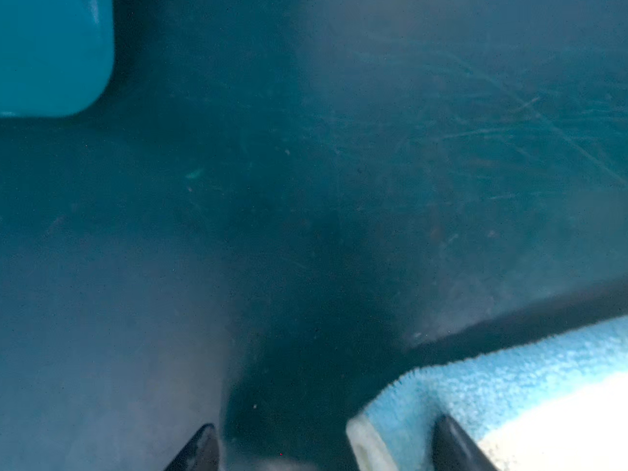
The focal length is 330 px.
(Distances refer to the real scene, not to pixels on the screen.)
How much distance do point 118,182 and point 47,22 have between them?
0.133ft

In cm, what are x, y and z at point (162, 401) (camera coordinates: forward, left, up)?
(10.2, 4.6, -4.8)

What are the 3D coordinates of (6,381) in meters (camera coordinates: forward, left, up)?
(0.106, 0.097, -0.043)

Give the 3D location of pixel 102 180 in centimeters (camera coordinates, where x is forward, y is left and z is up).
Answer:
(9.9, 6.2, 1.5)

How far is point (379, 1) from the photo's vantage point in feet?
0.291

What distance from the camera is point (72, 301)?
0.336ft

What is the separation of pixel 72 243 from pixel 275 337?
0.220ft

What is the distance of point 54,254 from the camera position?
0.334 feet

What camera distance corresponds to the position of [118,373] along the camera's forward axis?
10.2 cm

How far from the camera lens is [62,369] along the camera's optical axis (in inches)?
4.09

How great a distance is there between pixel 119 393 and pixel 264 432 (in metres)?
0.047

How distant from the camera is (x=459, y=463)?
0.073 metres

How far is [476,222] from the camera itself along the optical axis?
9.0cm

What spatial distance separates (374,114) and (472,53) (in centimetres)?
3.0

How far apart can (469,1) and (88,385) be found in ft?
0.499

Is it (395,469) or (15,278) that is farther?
(15,278)

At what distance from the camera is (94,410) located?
4.09 inches

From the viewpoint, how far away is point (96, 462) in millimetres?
105

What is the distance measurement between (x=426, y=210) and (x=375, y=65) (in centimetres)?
4.0
